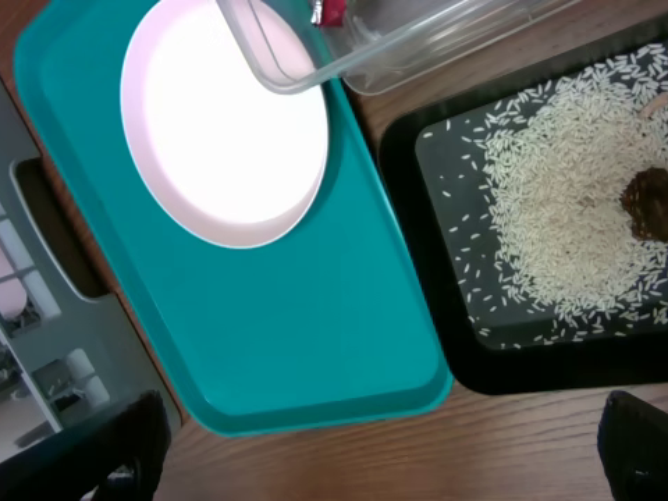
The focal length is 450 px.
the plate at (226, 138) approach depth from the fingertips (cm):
28.1
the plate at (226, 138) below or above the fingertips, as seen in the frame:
above
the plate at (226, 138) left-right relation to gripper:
left
